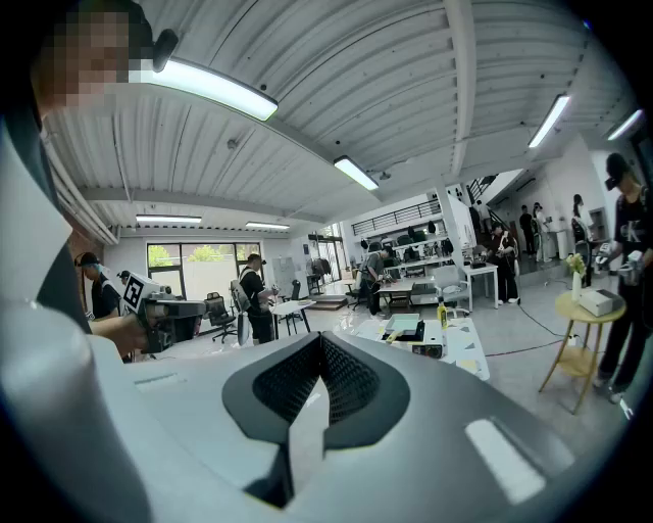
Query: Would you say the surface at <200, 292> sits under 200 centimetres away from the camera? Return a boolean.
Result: false
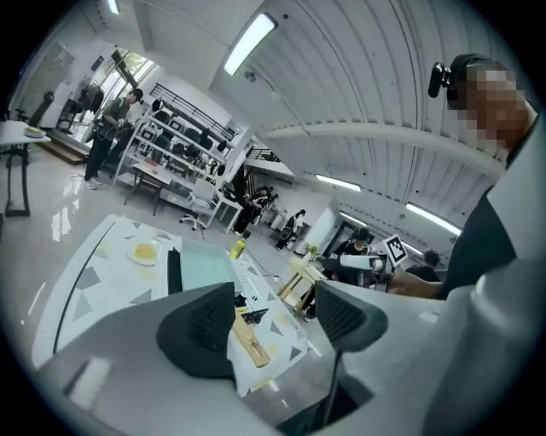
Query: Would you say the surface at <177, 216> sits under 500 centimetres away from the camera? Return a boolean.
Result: true
